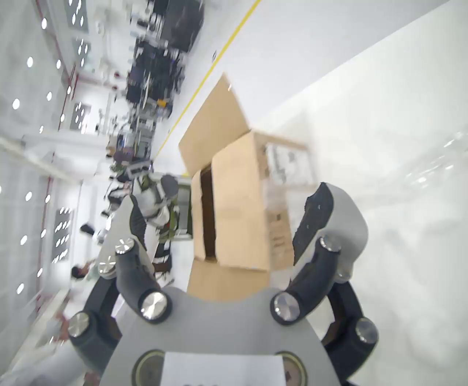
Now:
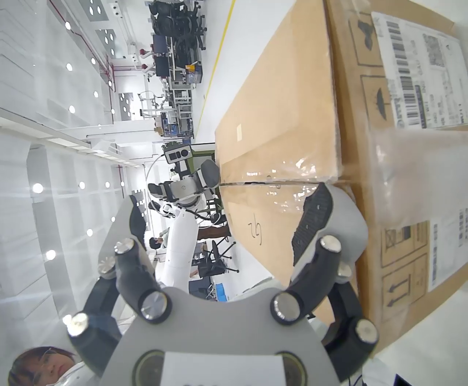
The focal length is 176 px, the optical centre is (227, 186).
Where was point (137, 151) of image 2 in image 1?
[77, 166]
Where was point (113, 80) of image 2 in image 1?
[74, 89]
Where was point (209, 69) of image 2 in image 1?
[179, 111]
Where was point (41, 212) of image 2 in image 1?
out of view
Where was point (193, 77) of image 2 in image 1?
[162, 112]
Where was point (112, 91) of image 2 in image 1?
[69, 99]
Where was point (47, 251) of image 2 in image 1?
out of view
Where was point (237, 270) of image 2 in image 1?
hidden
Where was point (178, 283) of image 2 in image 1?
hidden
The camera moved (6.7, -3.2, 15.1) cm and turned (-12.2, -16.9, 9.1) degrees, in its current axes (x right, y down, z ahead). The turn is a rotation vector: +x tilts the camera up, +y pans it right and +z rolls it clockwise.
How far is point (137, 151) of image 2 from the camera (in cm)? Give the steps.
Match in image 1: (77, 166)
Lens distortion: too large to triangulate
Depth by eye ~ 680.9 cm
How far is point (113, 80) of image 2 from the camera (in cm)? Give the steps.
Match in image 1: (74, 89)
Lens distortion: too large to triangulate
Depth by eye ~ 594.1 cm
